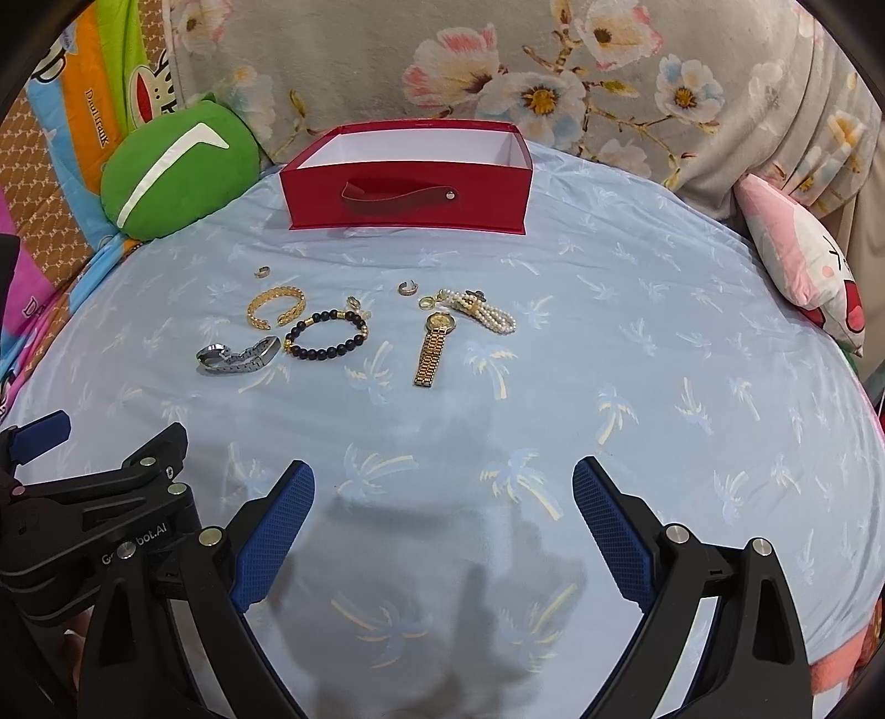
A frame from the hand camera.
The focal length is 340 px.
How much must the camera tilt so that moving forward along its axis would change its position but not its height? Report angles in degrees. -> 47 degrees
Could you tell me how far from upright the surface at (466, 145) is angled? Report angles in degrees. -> 5 degrees
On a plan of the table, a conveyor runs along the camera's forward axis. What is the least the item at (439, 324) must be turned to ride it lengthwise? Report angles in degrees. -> 5 degrees
